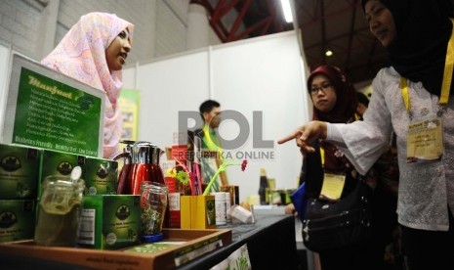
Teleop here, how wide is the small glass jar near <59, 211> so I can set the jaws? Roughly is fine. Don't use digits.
Seventy-seven millimetres.
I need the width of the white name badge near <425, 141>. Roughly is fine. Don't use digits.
One hundred eight millimetres.
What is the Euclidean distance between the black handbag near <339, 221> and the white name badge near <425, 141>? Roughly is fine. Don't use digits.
Four hundred eighty-seven millimetres.
